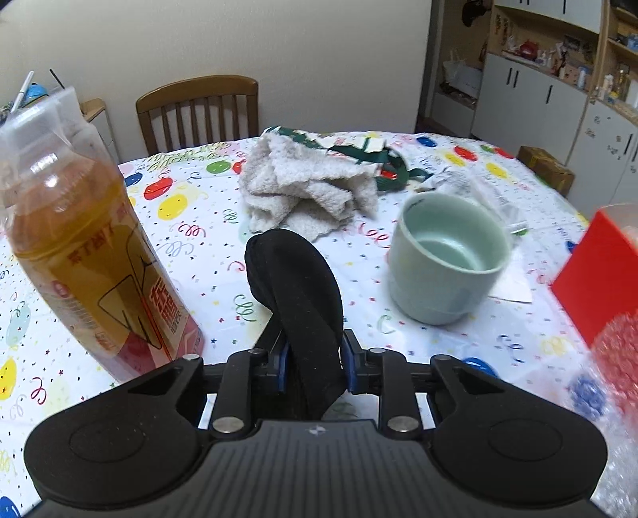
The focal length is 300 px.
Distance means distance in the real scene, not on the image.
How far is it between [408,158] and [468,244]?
9.71 inches

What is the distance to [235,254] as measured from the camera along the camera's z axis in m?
0.273

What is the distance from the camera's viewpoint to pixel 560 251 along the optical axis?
29.3 cm

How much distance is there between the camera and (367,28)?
2.840 ft

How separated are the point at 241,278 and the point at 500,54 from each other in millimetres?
2743

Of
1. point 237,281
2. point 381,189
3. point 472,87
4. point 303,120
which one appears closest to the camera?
point 237,281

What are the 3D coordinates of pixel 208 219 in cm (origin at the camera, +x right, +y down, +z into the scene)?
(-11.7, -5.0, 30.9)

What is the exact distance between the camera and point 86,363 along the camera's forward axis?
0.182 m

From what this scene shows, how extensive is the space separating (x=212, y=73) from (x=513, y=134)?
7.033ft

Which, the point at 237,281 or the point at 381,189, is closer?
the point at 237,281

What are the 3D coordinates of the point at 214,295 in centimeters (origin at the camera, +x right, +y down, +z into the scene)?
(-8.5, 2.5, 23.9)

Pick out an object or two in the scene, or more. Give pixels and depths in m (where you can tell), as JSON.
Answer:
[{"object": "wooden chair", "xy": [199, 107], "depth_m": 0.923}, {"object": "crumpled white towel", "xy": [307, 187], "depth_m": 0.274}, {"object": "pale green cup", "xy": [446, 255]}]

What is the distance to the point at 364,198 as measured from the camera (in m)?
0.302

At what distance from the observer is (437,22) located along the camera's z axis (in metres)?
2.001

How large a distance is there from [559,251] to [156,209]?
514 mm

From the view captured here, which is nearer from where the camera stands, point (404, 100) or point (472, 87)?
point (404, 100)

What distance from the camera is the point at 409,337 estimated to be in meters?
0.214

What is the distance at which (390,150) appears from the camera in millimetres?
406
